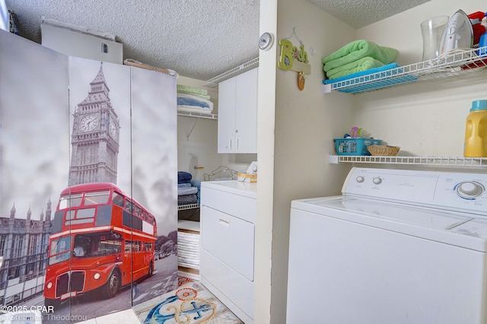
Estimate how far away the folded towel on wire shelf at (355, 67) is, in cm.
139.7
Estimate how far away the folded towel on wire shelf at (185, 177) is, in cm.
272.3
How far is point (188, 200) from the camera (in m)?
2.665
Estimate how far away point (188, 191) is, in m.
2.648
